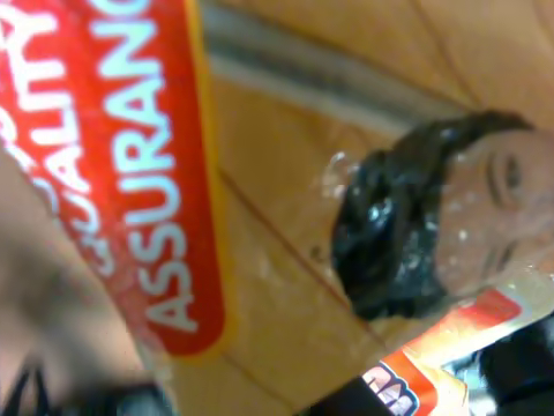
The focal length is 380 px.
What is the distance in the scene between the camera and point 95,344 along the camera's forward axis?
46.7 centimetres

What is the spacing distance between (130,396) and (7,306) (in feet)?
0.643

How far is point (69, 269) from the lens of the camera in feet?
1.423

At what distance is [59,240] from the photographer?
0.421 m

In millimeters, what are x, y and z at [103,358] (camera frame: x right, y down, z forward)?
(-222, 193, 473)

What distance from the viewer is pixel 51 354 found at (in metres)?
0.485

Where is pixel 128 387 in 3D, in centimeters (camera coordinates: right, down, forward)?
(-19.4, 23.5, 48.3)

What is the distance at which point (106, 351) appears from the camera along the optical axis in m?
0.468

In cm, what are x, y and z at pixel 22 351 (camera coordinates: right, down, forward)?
(-34.1, 19.3, 49.2)

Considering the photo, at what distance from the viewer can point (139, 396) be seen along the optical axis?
1.570 feet

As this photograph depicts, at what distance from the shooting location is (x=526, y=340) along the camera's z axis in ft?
1.089

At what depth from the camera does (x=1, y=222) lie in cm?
42.6

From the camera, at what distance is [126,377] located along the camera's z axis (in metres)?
0.478
